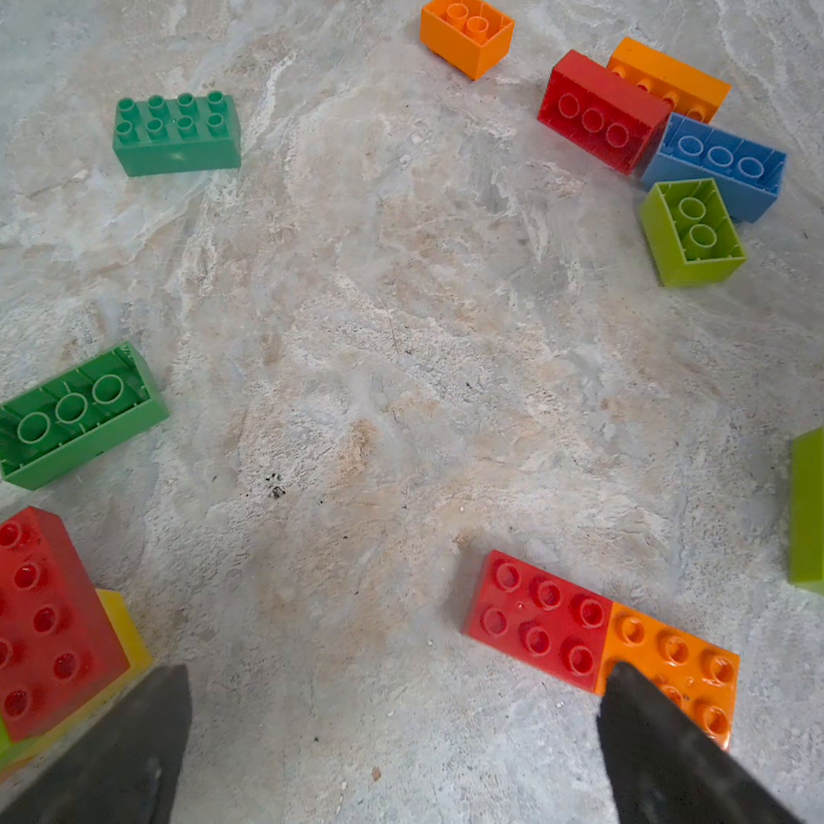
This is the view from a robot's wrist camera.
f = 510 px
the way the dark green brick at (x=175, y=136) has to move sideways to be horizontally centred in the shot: right.
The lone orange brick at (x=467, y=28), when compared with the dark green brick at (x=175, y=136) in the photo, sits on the right.
